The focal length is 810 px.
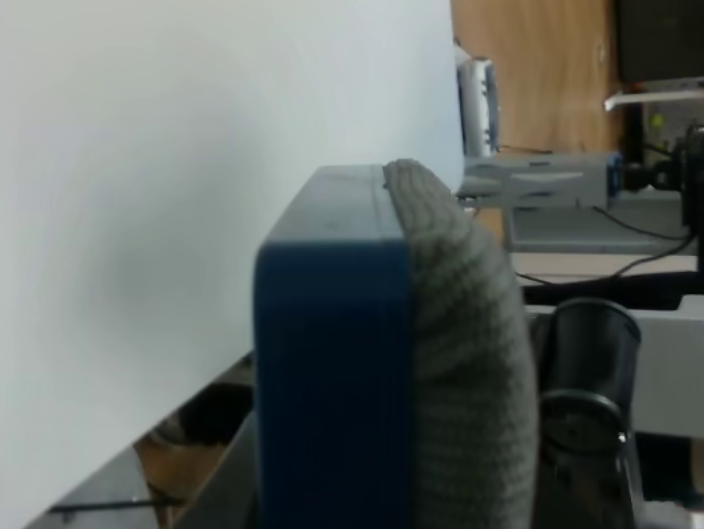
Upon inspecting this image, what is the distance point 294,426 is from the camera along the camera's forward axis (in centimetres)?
7.2

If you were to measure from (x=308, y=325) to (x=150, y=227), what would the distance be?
373 millimetres

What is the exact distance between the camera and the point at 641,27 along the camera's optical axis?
6.550 metres

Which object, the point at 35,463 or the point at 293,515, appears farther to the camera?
the point at 35,463

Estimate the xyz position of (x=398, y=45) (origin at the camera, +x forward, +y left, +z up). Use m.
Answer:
(0.715, -0.041, 0.192)

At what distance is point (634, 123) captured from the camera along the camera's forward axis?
6.791 metres

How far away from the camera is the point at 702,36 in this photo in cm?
631.3

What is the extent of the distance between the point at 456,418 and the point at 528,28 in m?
5.316

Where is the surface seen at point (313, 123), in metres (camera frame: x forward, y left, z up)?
(0.581, 0.028, 0.101)

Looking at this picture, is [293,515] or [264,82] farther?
[264,82]

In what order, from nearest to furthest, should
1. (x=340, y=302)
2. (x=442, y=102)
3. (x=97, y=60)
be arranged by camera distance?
(x=340, y=302) < (x=97, y=60) < (x=442, y=102)

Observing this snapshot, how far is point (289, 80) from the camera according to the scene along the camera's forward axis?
553 mm

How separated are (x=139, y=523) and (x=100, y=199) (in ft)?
1.248

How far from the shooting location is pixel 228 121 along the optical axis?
1.602ft

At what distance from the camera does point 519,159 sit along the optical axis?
4.496ft

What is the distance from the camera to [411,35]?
743 mm

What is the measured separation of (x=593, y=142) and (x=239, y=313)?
6394mm

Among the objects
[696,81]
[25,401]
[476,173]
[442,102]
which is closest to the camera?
[25,401]

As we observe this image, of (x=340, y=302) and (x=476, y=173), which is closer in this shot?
(x=340, y=302)

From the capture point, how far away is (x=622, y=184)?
1352 millimetres

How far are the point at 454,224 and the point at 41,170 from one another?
0.324 meters

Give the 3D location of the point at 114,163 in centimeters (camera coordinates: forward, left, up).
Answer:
(40.3, 11.8, 5.0)
